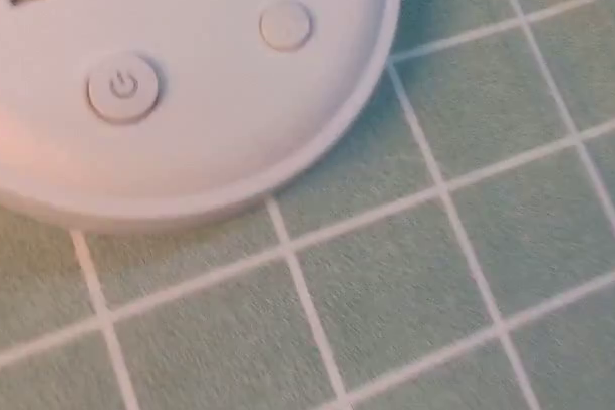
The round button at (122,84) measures 15 mm across.
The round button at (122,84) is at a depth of 200 mm.
